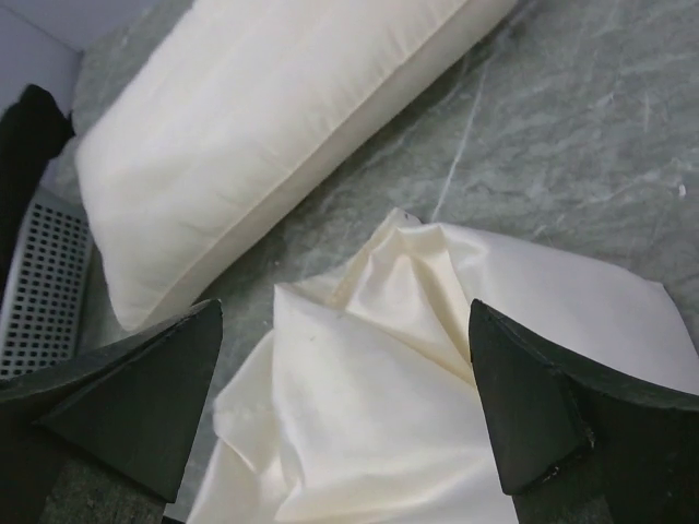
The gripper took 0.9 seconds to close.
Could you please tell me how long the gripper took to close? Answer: 0.9 seconds
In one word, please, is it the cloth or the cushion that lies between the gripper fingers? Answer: Cloth
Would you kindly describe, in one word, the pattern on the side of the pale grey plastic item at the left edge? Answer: Holes
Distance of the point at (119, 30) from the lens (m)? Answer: Looks like 0.73 meters.
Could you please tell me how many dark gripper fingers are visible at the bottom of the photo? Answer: Two fingers
